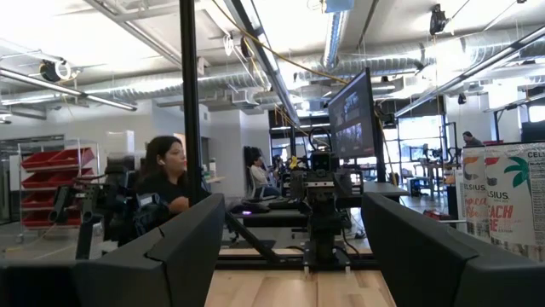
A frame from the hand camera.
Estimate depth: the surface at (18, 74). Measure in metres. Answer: Roughly 3.78 metres from the viewpoint.
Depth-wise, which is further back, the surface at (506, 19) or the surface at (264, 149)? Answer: The surface at (264, 149) sits farther back.
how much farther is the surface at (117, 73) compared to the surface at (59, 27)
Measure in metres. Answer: Roughly 1.18 metres farther from the camera.
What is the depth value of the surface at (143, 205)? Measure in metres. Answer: About 0.87 metres from the camera.
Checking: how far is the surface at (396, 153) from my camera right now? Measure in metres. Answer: It's 5.13 metres away.
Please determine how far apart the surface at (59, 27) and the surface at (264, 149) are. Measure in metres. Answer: roughly 3.58 metres
